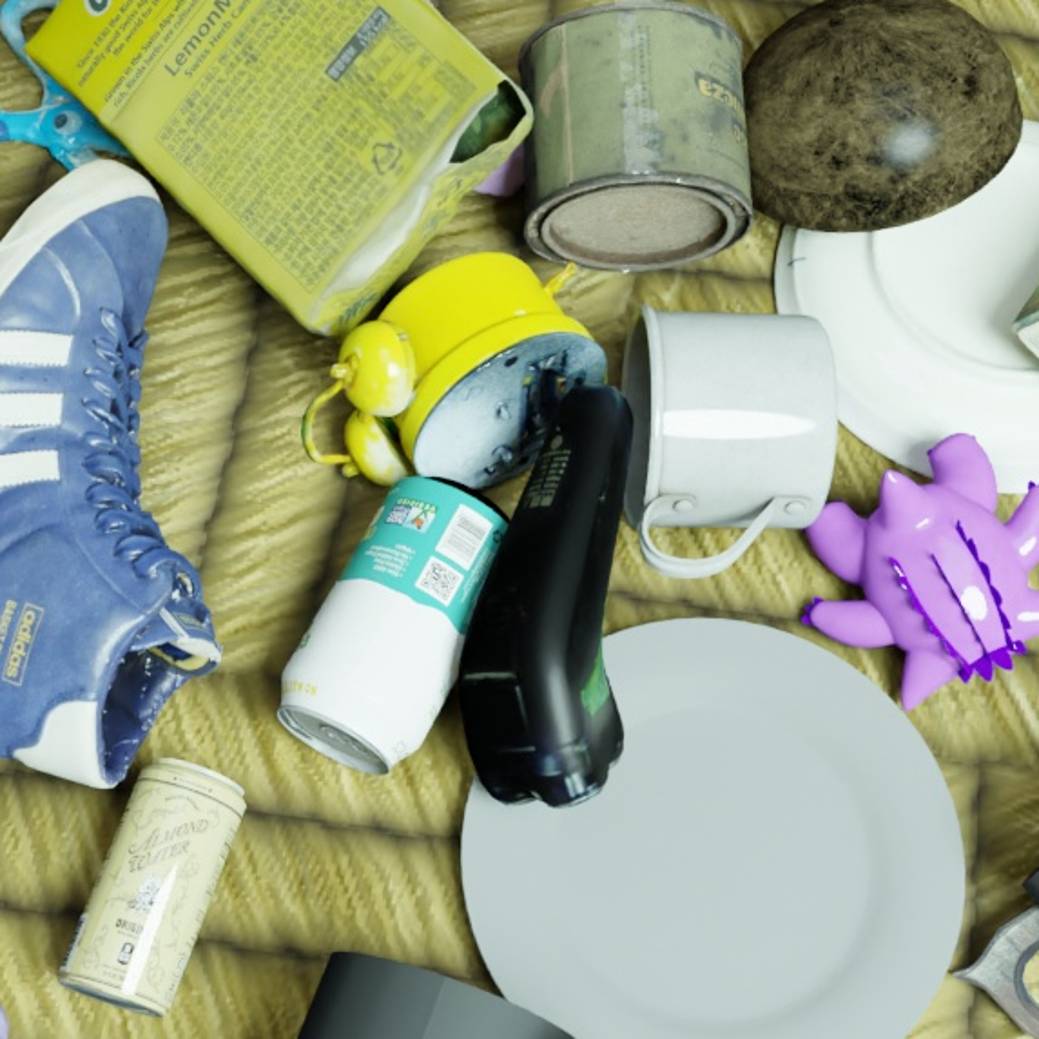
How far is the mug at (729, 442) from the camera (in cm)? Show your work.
Opposite edges: (708, 312), (708, 576)
True size across the line of sight ≈ 9.7 cm
Size in pixels = 576 − 312 = 264 px
Focal length ≈ 1660 px
Distance from the camera = focal length × true size / size in pixels = 1660 × 9.7 / 264 = 61.0 cm
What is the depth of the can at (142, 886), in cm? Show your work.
Opposite edges: (199, 765), (109, 1003)
True size across the line of sight ≈ 8.6 cm
Size in pixels = √((199 − 109)² + (1003 − 765)²) = 254 px
Distance from the camera = focal length × true size / size in pixels = 1660 × 8.6 / 254 = 56.2 cm
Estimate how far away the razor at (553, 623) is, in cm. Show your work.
Opposite edges: (567, 392), (556, 808)
True size across the line of sight ≈ 14.6 cm
Size in pixels = √((567 − 556)² + (808 − 392)²) = 416 px
Distance from the camera = focal length × true size / size in pixels = 1660 × 14.6 / 416 = 58.3 cm
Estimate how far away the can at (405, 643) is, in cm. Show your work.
Opposite edges: (476, 493), (324, 755)
True size across the line of sight ≈ 10.8 cm
Size in pixels = √((476 − 324)² + (755 − 493)²) = 303 px
Distance from the camera = focal length × true size / size in pixels = 1660 × 10.8 / 303 = 59.2 cm
